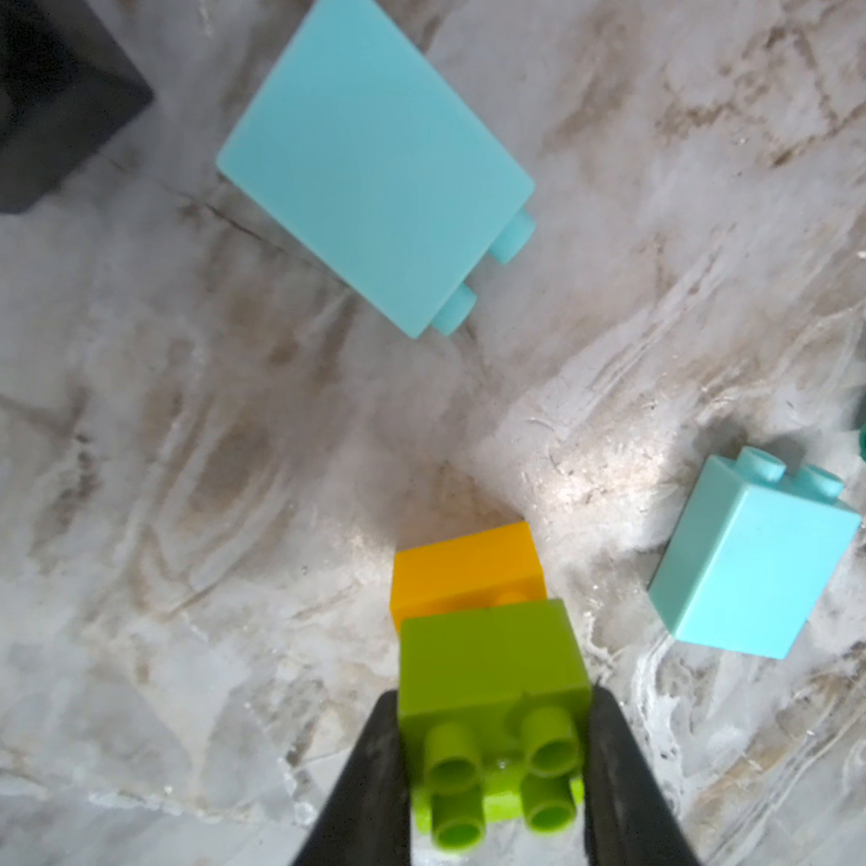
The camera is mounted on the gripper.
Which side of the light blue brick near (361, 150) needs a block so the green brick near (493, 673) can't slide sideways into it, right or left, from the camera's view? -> right
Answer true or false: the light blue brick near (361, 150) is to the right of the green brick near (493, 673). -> false
